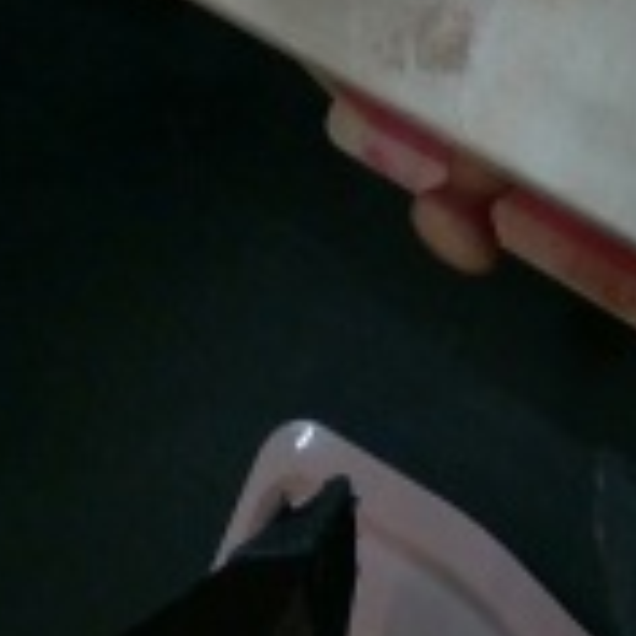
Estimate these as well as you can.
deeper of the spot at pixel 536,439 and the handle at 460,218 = The spot at pixel 536,439
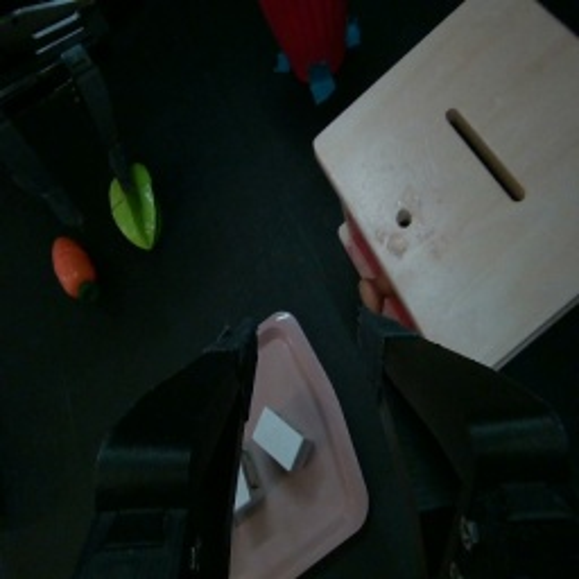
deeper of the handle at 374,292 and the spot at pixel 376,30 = The spot at pixel 376,30
